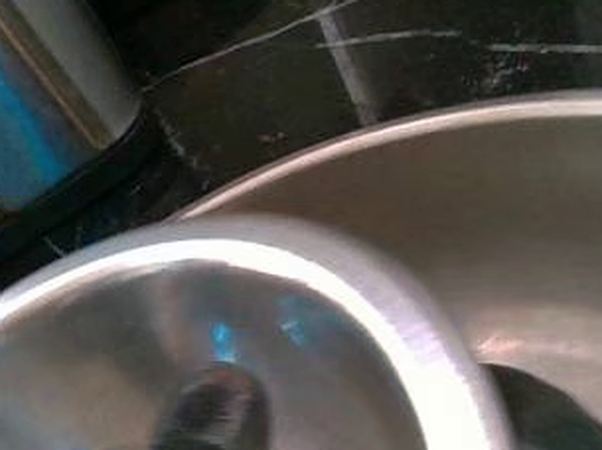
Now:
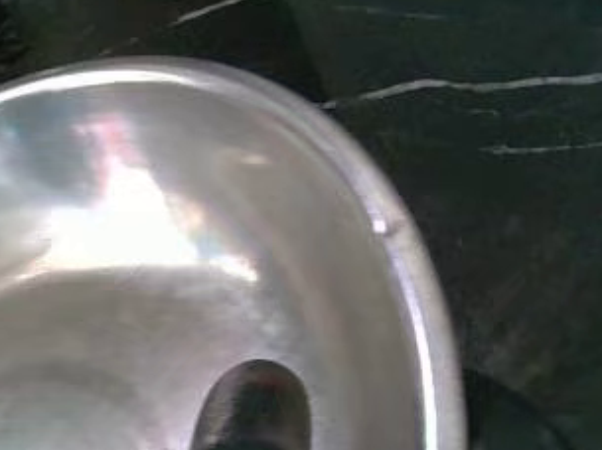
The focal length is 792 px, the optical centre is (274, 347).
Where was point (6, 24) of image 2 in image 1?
out of view
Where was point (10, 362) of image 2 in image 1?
hidden
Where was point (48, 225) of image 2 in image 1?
hidden
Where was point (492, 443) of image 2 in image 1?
on the gripper
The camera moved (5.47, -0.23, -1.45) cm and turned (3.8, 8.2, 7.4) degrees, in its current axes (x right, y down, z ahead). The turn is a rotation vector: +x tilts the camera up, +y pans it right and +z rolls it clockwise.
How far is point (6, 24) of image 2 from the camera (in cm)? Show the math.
Match in image 1: out of view, so can't triangulate
Depth ≈ 34.4 cm
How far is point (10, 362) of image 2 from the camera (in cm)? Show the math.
Match in image 1: hidden, so can't triangulate
Depth ≈ 17.2 cm
